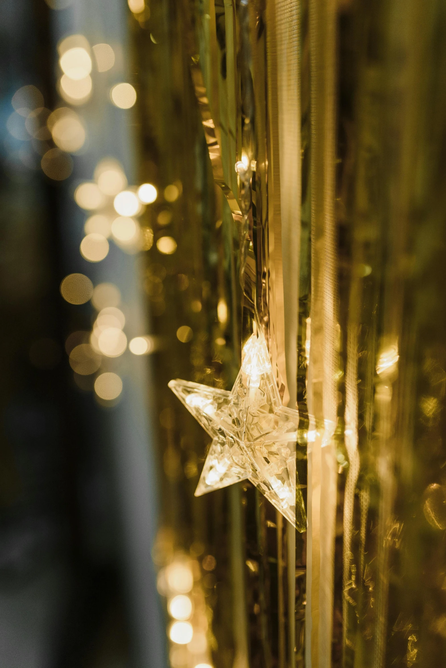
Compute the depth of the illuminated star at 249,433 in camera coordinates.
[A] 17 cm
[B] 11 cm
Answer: [A] 17 cm
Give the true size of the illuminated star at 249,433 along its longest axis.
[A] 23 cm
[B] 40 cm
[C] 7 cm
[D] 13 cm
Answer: [C] 7 cm
